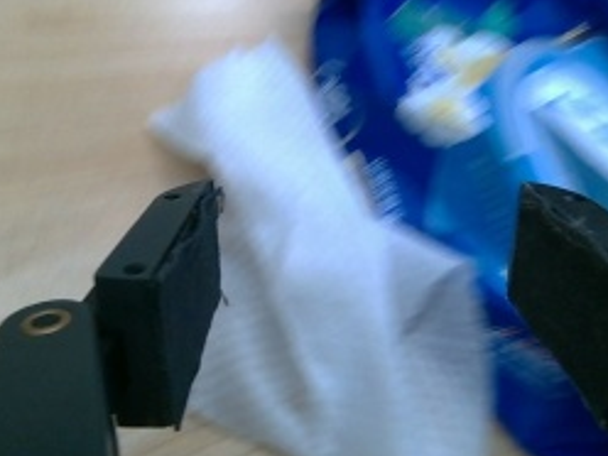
lens-to-pixel (489, 258) distance = 156 millimeters
pixel (243, 79) camera depth = 177 millimeters
larger camera distance pixel (8, 18) or the white wipe at (334, 310) = Pixel (8, 18)
pixel (319, 145) z distance from camera = 170 millimeters
